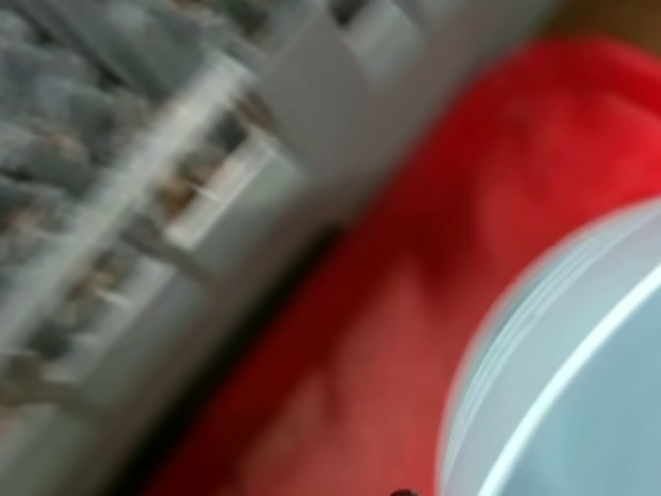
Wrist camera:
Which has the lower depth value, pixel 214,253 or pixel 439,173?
pixel 214,253
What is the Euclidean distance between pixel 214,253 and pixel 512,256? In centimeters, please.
10.6
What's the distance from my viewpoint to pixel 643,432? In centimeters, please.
12.1
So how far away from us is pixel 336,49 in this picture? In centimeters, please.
23.1
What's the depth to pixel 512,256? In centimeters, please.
26.8
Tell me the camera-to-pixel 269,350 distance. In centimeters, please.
27.3
